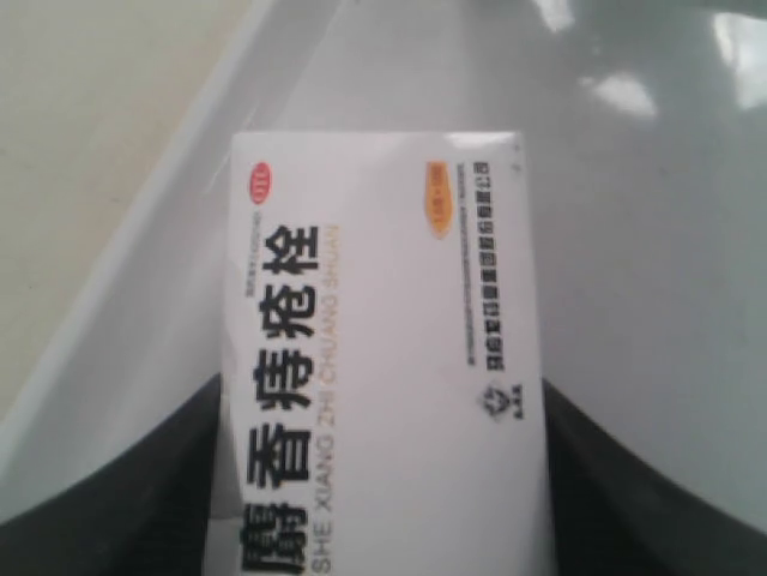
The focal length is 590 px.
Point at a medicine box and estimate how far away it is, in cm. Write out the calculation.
Position in the image: (384, 361)
Opposite edges: (222, 353), (539, 353)
Size in the image = 539 - 222 = 317 px
Real size: about 5.3 cm
Depth = focal length * real size / size in the image = 590 * 5.3 / 317 = 9.9 cm
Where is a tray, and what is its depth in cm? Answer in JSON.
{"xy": [647, 240], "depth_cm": 14.2}
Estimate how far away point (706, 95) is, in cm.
15.5
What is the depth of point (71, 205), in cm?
15.8
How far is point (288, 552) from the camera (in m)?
0.09
